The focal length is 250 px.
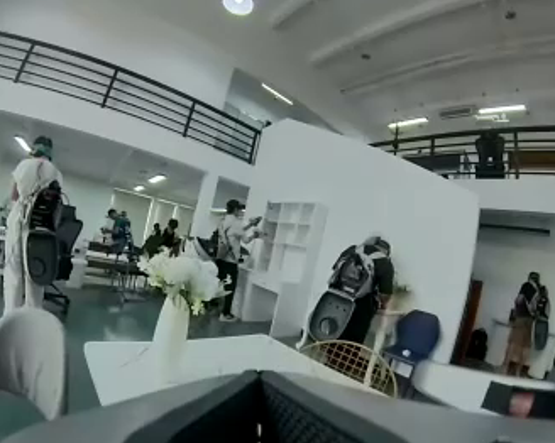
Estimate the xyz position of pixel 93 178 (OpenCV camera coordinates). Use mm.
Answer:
(-3894, -1003, 4686)

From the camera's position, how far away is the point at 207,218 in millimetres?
4500

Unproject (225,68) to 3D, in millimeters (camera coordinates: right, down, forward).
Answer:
(-966, -3062, 4665)

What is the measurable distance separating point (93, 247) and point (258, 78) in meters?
4.748

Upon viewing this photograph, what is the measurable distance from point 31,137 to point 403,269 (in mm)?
6126

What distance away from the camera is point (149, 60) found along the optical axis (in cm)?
380.2

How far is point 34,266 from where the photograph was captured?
4.850 feet

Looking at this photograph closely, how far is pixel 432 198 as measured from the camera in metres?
2.490

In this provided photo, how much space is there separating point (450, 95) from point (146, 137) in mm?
6909

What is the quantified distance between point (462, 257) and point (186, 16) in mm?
5846

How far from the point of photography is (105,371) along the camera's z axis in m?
0.434

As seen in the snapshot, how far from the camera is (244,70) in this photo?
4.883m

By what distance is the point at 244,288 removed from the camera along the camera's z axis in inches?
141.72

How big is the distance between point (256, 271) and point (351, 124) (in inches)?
203.47

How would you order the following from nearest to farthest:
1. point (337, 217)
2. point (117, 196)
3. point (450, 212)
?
point (450, 212), point (337, 217), point (117, 196)

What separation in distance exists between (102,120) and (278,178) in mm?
2972

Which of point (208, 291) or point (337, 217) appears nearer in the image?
point (208, 291)

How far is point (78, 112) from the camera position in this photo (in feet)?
10.279

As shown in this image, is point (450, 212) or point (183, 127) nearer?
point (450, 212)

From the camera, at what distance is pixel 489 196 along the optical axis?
3.165 metres

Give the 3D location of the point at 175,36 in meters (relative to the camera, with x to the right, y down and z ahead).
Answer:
(-1.809, -3.498, 4.027)

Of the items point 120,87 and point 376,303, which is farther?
point 120,87

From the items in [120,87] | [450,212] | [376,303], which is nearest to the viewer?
[376,303]
